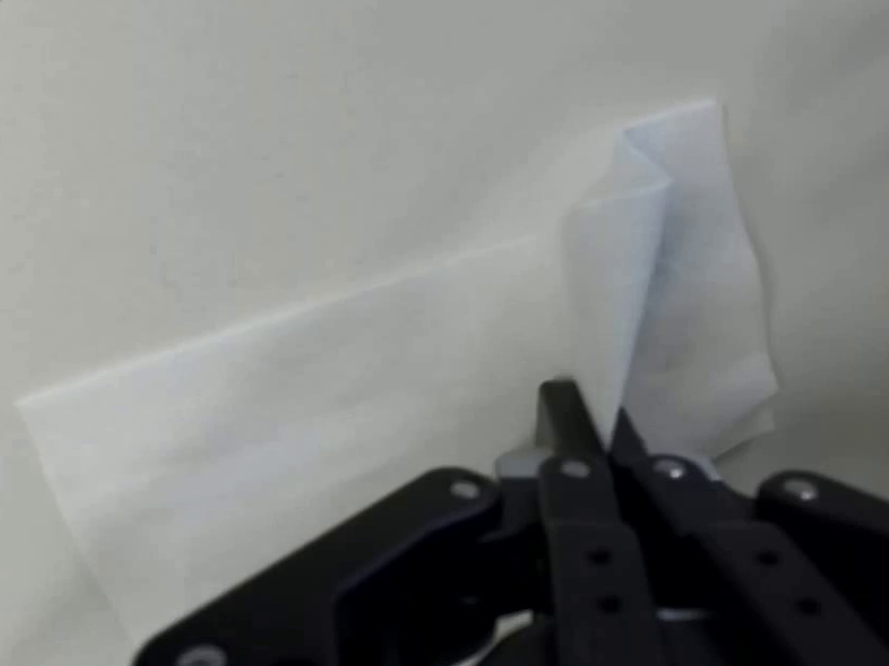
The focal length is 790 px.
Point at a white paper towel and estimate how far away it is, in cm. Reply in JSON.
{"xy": [226, 443], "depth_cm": 18.0}
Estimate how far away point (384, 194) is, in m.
0.172
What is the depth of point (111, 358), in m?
0.173
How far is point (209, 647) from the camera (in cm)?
8.8
